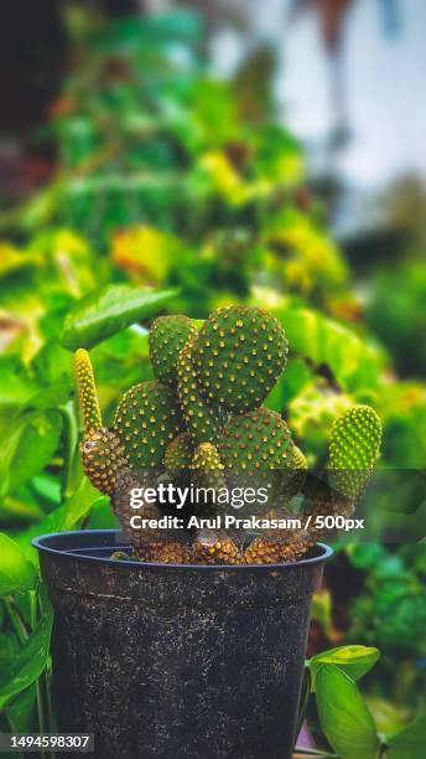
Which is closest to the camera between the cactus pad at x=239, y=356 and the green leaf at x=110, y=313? Looks like the cactus pad.
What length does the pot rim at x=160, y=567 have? It's about 0.153 m long.
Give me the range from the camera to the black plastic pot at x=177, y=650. It's about 0.839 m away.
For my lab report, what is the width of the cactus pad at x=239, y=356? Best guess: 0.045 m.
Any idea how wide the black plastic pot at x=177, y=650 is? Roughly 0.122 m.
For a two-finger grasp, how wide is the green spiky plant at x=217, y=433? Looks like 0.152 m.
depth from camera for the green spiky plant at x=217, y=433 Estimated at 0.868 m.
